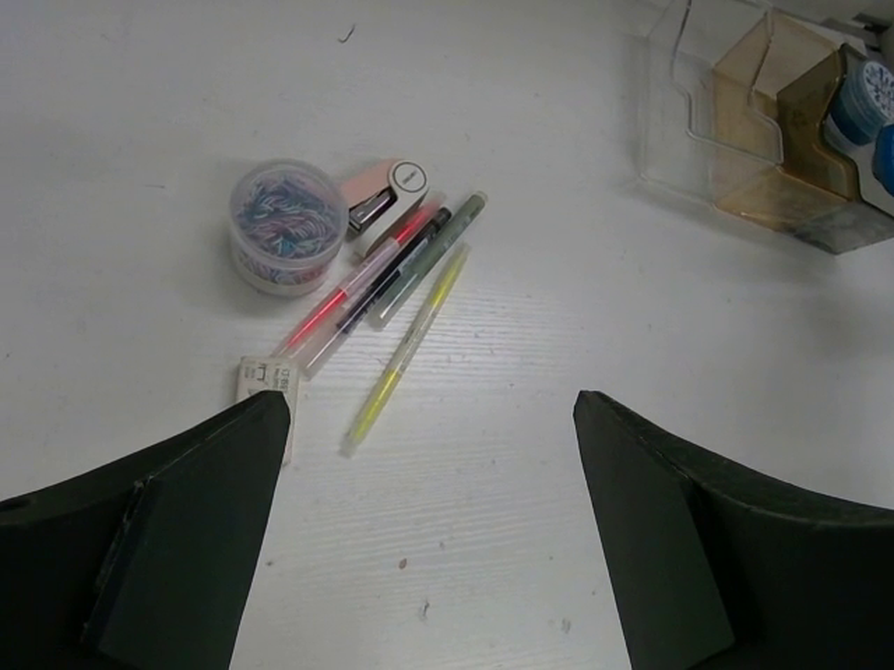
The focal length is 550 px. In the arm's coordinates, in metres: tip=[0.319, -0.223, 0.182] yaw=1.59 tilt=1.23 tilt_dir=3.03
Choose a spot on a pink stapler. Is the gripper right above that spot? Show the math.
Pink stapler: at (383, 194)
Spot straight below the gripper: (335, 461)
Gap right in the image ≈ 0.015 m
Gap up in the image ≈ 0.156 m
Image right, in the arm's axes = (cos(yaw), sin(yaw)) = (cos(1.59), sin(1.59)) = (-0.019, 1.000)
Image up, in the arm's axes = (-sin(yaw), cos(yaw)) = (-1.000, -0.019)
Move = gap right × image right + gap up × image up = 0.015 × (-0.019, 1.000) + 0.156 × (-1.000, -0.019) = (-0.156, 0.012) m
Target = tip + move = (0.319, -0.223) + (-0.156, 0.012) = (0.163, -0.211) m
Distance to move = √((-0.156)² + 0.012²) = 0.156 m
Lined up (within 0.02 m)? 0.156 ≥ 0.02, so no
